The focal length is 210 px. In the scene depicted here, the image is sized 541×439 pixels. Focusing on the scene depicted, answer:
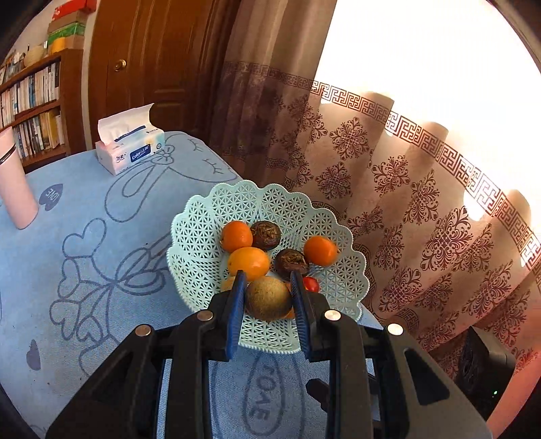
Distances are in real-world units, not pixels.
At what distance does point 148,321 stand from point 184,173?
0.829 ft

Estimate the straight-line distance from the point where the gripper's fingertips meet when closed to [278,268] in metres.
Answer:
0.10

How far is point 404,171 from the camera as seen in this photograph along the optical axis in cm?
43.5

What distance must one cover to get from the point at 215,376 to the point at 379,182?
18.84 inches

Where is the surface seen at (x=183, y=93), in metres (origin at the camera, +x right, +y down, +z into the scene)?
(-0.483, -0.736, 0.943)

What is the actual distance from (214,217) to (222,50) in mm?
1154

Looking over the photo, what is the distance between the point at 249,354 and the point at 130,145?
1.209 feet

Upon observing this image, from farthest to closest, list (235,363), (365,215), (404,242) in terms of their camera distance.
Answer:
(365,215) → (404,242) → (235,363)

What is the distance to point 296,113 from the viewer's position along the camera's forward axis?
0.78 meters

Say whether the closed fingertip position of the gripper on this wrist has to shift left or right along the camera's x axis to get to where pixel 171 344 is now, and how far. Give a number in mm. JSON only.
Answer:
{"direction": "left", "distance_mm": 37}

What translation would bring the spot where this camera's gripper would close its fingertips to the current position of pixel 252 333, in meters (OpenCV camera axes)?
(-0.013, 0.058, 0.027)

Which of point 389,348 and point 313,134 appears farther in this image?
point 313,134

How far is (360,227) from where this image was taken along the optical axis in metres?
0.52

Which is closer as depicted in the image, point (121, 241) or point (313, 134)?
point (121, 241)

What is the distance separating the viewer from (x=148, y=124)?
1.102 feet

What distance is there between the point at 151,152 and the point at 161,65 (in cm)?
89.4

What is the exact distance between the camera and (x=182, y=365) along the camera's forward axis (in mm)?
50

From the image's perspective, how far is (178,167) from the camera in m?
0.34

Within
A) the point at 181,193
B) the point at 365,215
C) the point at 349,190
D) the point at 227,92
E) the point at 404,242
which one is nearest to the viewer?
the point at 181,193

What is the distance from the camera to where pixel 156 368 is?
5.5cm

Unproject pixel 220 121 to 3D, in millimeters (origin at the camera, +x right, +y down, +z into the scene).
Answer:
(-232, -494, 913)

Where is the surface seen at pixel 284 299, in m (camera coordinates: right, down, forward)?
(0.008, 0.041, 0.105)

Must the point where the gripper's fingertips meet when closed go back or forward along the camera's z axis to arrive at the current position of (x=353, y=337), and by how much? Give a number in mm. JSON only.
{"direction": "back", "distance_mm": 67}

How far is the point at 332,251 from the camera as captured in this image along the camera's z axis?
23.7 cm

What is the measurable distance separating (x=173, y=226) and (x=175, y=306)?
8.2 centimetres

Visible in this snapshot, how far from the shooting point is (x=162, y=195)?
28.4cm

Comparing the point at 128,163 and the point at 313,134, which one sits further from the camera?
the point at 313,134
